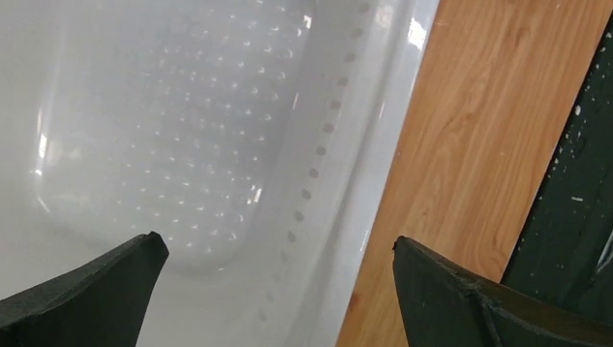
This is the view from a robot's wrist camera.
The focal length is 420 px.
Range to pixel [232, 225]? Maybe 37.0 centimeters.
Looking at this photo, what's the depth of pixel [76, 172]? Estimated at 36.8 centimeters.
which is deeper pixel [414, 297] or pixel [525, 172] Pixel [525, 172], by depth.
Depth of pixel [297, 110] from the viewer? Estimated at 35.5 centimeters.
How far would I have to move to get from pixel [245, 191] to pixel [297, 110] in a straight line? That's roughly 8.4 centimeters.
